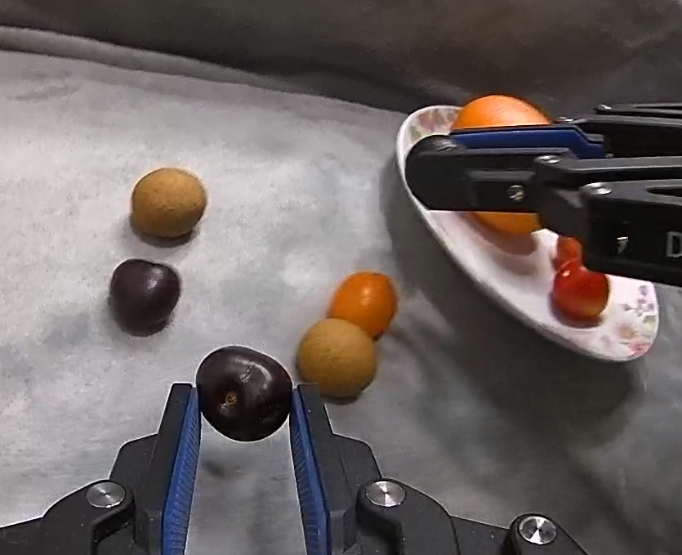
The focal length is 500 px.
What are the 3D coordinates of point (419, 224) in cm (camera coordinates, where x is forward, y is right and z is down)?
(25.4, 4.0, -2.7)

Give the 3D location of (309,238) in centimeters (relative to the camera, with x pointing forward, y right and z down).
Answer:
(21.6, -1.3, -1.7)

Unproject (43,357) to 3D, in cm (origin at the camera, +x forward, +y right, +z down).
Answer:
(13.4, -9.1, 2.6)

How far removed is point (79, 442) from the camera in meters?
0.124

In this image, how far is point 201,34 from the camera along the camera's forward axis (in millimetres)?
256

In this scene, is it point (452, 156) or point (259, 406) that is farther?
point (452, 156)

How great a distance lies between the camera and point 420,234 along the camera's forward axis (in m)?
0.250

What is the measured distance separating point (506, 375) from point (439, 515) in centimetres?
14.7

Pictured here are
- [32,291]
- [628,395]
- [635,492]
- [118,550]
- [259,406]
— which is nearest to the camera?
[118,550]

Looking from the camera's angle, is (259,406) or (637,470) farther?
(637,470)

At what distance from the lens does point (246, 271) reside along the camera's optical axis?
190 mm

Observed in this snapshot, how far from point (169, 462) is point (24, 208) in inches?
5.19

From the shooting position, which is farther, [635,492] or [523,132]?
[635,492]

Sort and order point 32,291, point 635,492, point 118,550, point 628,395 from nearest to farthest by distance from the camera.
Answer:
point 118,550 → point 32,291 → point 635,492 → point 628,395

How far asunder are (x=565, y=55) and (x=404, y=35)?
0.458 ft

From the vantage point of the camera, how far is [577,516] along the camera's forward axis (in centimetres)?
17.6

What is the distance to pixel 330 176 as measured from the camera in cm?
24.9

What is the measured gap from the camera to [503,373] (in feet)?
0.696

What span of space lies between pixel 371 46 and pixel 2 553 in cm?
30.0

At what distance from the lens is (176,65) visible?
0.262 m

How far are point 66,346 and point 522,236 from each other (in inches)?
9.74

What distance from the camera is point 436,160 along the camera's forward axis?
0.153 metres

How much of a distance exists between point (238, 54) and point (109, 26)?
0.258 feet
